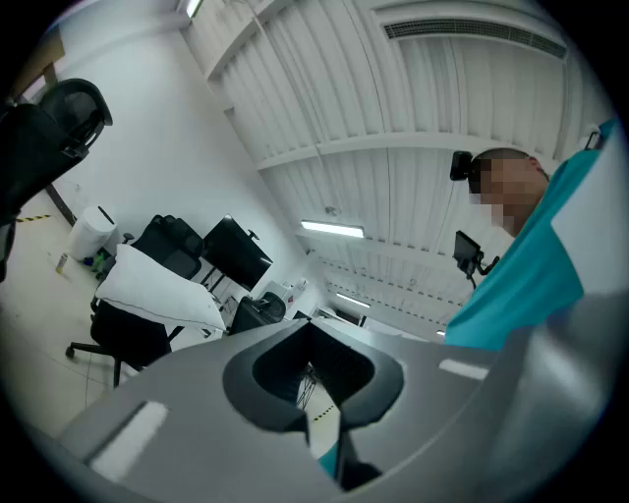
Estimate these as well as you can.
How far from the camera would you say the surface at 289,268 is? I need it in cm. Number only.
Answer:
361
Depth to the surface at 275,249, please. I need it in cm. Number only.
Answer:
318
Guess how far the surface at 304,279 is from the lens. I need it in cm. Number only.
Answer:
384
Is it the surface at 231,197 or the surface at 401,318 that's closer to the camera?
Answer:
surface at 231,197
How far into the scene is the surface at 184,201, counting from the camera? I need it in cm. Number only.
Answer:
166
